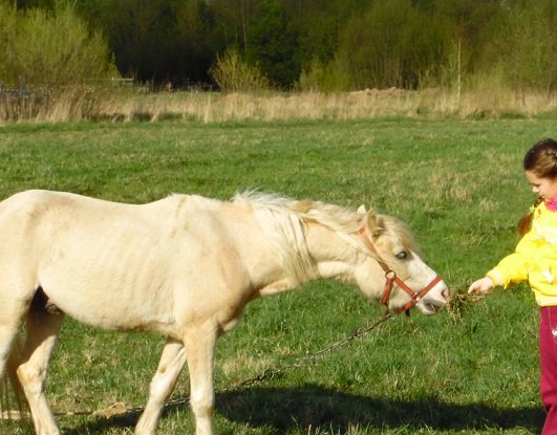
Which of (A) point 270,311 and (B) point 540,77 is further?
(B) point 540,77

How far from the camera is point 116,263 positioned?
622 centimetres

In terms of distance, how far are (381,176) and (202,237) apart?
39.5 feet

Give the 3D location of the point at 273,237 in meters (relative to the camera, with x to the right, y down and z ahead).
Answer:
(-0.03, 0.13, 6.29)

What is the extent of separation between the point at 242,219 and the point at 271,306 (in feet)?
12.8

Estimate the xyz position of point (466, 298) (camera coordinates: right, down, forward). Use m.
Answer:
(1.81, 0.78, 9.57)

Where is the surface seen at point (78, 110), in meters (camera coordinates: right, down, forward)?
(-6.92, -3.69, 34.20)

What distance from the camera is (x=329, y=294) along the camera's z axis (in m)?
10.7

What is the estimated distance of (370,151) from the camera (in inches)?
892

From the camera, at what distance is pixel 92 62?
35379 mm

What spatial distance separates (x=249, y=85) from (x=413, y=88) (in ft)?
50.6

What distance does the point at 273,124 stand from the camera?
33.0 metres

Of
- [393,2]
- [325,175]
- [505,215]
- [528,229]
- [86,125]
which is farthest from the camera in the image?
[393,2]

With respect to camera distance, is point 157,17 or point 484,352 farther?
point 157,17

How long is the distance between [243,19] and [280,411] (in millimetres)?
67458

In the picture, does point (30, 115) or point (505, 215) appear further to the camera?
point (30, 115)

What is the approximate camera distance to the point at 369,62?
5389 centimetres

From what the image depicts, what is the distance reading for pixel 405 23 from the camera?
53.8 m

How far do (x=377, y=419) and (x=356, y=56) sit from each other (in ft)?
159

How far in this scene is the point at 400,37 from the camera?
53.7m

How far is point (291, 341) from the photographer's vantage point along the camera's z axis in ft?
29.9

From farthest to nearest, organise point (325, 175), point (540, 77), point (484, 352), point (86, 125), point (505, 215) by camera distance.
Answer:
point (540, 77) → point (86, 125) → point (325, 175) → point (505, 215) → point (484, 352)

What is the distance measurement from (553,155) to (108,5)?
228 feet
